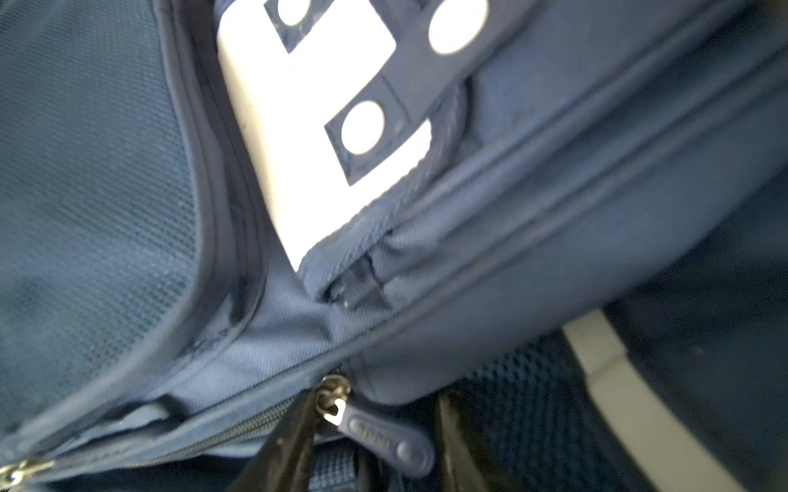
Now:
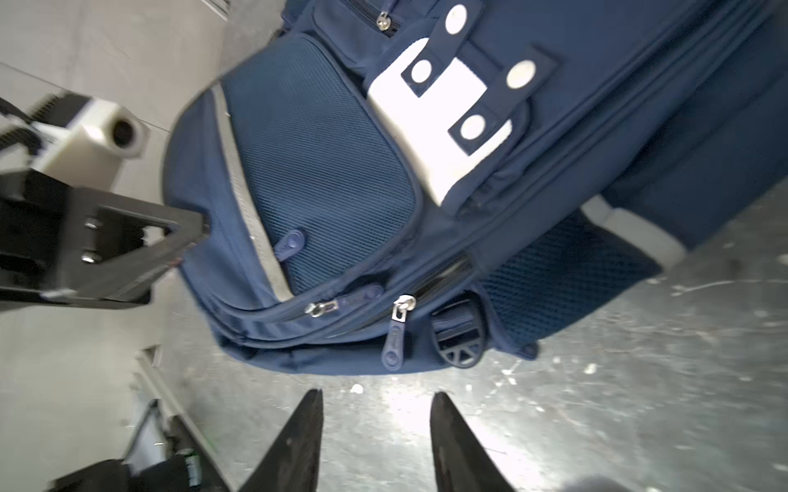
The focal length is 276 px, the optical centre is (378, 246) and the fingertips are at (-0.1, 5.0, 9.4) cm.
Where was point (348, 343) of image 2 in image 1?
[160, 467]
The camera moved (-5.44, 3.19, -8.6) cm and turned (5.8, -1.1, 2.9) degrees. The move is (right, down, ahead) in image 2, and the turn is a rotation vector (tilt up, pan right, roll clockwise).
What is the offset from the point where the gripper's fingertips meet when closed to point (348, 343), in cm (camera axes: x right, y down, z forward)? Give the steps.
Same point in image 1: (160, 467)
Lens distortion: small
Without the rotation = (160, 467) rotated by (-5.8, 1.1, -2.9) degrees = (161, 525)
Parallax in x = 161 − 348 = -187 px
Pixels from centre = 161 − 378 = -217 px
Depth = (focal length × move right − pixels from centre × move ahead) ÷ parallax = (276 × (-5.44) − (-217) × (-8.6)) ÷ (-187) = (-1501.44 − 1866.2) ÷ (-187) = -3367.64 ÷ (-187) = 18.0 cm
Right of the camera ≈ -2.0 cm
Down from the camera ≈ 6.0 cm
Offset = (right, down, depth) − fingertips = (-2.0, 6.0, 18.0) − (-0.1, 5.0, 9.4) = (-1.9, 1.0, 8.6) cm
Between the fingers? no
